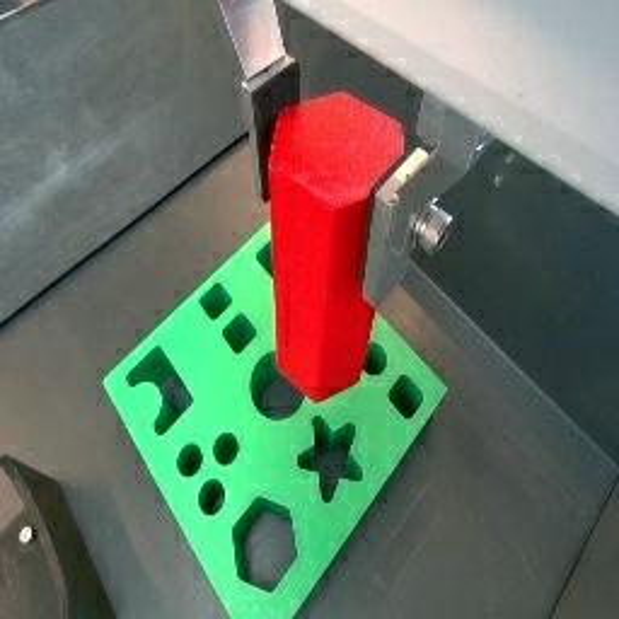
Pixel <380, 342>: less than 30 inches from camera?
yes

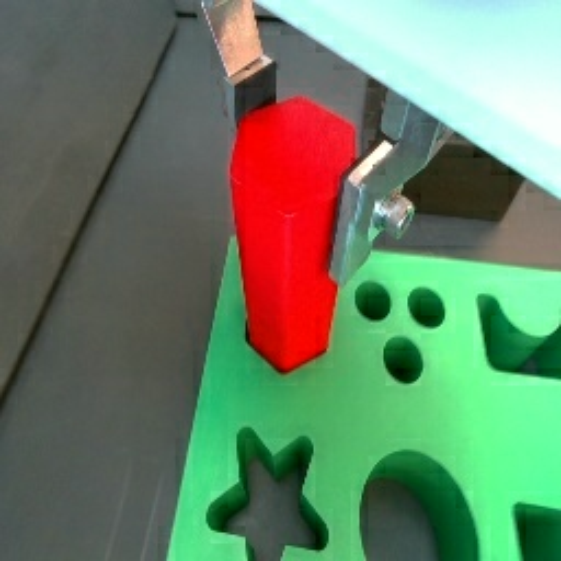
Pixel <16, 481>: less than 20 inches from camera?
yes

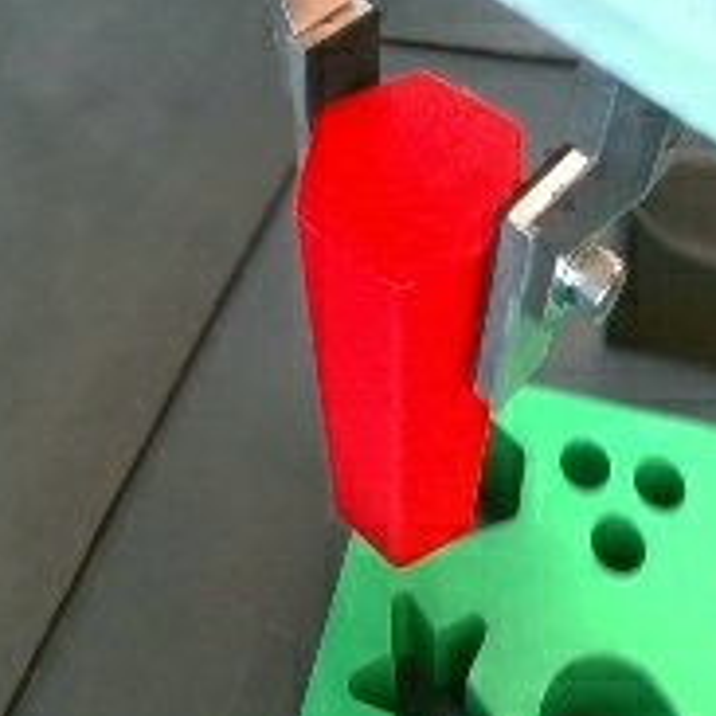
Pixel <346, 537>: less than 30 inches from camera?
yes

